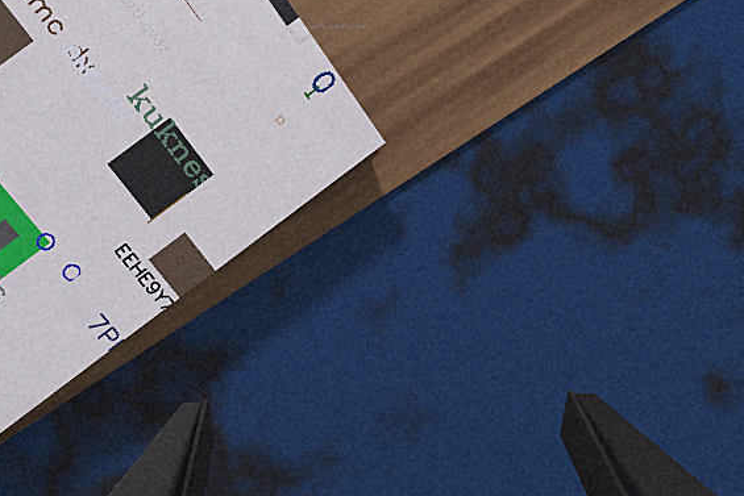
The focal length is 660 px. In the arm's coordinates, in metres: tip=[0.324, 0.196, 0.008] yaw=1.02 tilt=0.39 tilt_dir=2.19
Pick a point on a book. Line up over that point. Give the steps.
Book: at (86, 167)
Going straight down, the gripper lands at: (345, 357)
Offset right in the picture ≈ -0.058 m
Offset up in the picture ≈ 0.049 m
Picture right, in the arm's axes = (cos(yaw), sin(yaw)) = (cos(1.02), sin(1.02)) = (0.523, 0.852)
Picture up, in the arm's axes = (-sin(yaw), cos(yaw)) = (-0.852, 0.523)
Move = offset right × picture right + offset up × picture up = -0.058 × (0.523, 0.852) + 0.049 × (-0.852, 0.523) = (-0.072, -0.024) m
Target = tip + move = (0.324, 0.196) + (-0.072, -0.024) = (0.252, 0.172) m
Distance to move = √((-0.072)² + (-0.024)²) = 0.076 m
Lined up already (within 0.02 m)? 0.076 ≥ 0.02, so no
